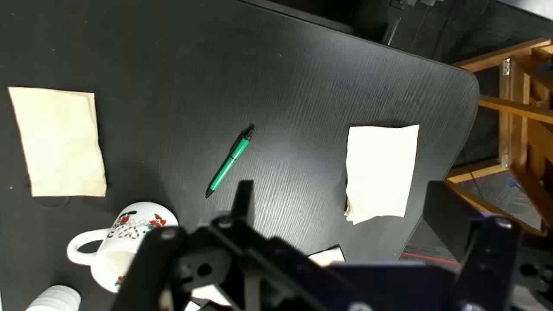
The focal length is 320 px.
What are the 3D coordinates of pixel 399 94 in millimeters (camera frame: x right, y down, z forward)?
(173, -89, 454)

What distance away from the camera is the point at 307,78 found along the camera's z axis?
436 mm

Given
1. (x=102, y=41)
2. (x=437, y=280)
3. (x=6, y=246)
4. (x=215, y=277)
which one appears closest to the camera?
(x=437, y=280)

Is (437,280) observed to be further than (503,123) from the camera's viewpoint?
No

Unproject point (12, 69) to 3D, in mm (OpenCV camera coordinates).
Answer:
(-350, -114, 417)

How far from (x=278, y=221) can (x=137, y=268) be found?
0.459 meters

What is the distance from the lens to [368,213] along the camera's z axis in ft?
1.772

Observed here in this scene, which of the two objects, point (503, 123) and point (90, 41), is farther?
point (503, 123)

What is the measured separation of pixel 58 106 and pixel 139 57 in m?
0.136

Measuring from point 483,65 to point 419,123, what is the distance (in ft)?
3.632

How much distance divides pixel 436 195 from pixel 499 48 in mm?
1567

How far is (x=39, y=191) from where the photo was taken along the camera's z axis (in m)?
0.484

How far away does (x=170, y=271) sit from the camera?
9.1cm

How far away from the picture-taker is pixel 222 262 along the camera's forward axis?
11.2 centimetres

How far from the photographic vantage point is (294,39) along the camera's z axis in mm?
413

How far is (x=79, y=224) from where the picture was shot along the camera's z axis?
20.95 inches

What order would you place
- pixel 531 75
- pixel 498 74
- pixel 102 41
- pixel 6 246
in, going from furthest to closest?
pixel 498 74, pixel 531 75, pixel 6 246, pixel 102 41

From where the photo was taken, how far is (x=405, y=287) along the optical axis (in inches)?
3.41

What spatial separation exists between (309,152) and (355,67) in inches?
5.53

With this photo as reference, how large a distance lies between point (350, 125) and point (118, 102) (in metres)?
0.331

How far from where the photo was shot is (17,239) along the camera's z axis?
542 mm

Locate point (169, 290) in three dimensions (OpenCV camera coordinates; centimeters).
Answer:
(-2.9, 3.6, 8.5)

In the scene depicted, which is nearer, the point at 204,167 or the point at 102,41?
the point at 102,41
